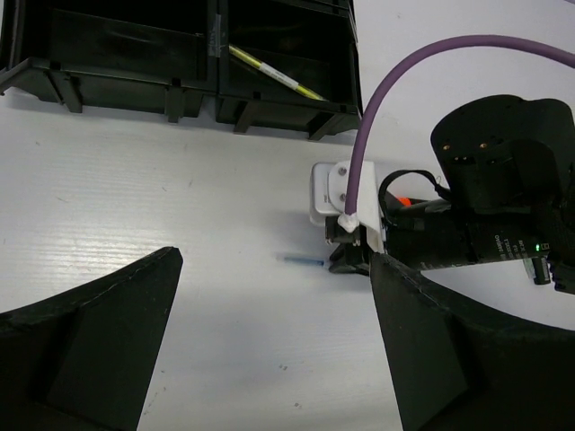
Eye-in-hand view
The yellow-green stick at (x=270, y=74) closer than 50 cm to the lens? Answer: Yes.
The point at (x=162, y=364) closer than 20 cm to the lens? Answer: No.
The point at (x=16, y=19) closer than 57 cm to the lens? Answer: Yes.
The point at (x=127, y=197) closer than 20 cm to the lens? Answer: No.
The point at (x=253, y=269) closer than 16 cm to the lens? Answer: No.
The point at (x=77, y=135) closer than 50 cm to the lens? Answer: Yes.
